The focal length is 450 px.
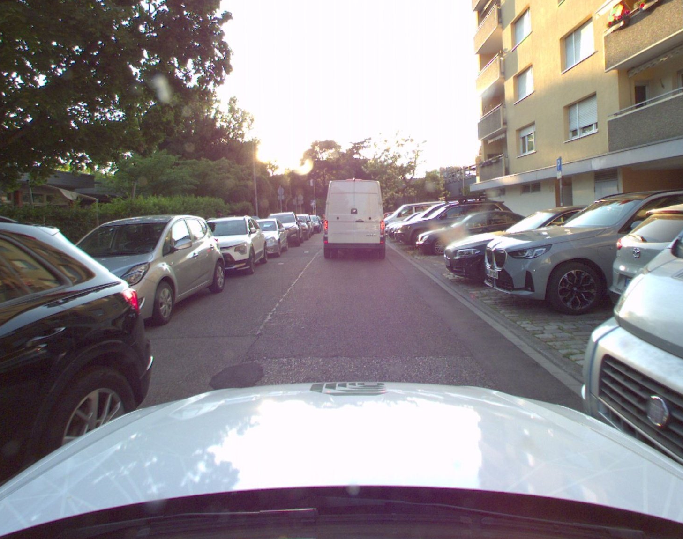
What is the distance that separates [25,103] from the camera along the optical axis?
8576 millimetres

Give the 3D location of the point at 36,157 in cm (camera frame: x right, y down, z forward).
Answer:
(-857, -311, 1244)

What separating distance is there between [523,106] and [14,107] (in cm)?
2067

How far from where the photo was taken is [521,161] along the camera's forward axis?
2263 cm

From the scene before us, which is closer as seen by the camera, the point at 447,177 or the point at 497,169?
the point at 497,169

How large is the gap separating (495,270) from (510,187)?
1931 centimetres

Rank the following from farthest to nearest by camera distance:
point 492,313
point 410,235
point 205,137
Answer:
point 205,137 → point 410,235 → point 492,313

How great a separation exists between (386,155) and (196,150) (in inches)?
1042

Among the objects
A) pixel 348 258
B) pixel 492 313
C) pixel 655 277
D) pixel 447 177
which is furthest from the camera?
pixel 447 177

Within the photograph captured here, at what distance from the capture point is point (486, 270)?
291 inches

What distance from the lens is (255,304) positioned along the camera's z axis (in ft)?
25.7

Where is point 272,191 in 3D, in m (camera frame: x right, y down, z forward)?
(-6.80, -7.58, 43.81)

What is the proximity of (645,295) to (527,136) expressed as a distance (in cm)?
2210

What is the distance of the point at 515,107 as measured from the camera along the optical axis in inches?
890

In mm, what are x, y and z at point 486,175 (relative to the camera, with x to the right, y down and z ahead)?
(8799, -5663, 27207)

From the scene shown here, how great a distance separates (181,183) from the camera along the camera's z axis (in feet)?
90.6

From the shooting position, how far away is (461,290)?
8775 mm

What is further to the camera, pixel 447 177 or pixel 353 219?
pixel 447 177

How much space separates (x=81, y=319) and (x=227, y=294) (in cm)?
668

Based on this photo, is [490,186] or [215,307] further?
[490,186]

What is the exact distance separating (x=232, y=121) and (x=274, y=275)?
58568 millimetres

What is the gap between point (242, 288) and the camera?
959 centimetres

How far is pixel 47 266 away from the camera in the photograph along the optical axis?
2.34 metres
